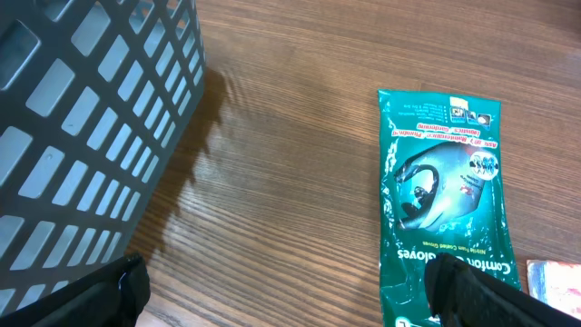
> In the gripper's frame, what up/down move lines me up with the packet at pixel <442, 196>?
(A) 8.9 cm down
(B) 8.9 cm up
(A) 8.9 cm down
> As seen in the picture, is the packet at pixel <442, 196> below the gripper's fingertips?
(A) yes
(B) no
(B) no
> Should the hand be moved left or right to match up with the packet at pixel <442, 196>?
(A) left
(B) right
(B) right
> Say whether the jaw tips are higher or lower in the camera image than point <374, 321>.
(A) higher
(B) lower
(A) higher
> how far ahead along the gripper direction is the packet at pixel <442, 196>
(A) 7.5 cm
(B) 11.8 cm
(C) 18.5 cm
(C) 18.5 cm
